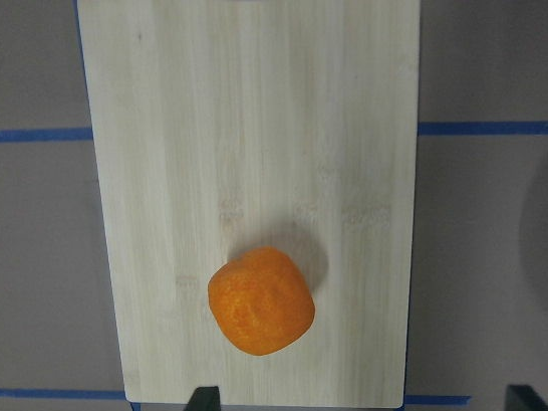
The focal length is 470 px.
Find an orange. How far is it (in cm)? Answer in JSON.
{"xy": [261, 303], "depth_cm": 28.5}
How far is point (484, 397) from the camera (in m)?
0.383
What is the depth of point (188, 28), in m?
0.285
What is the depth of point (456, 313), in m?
0.356
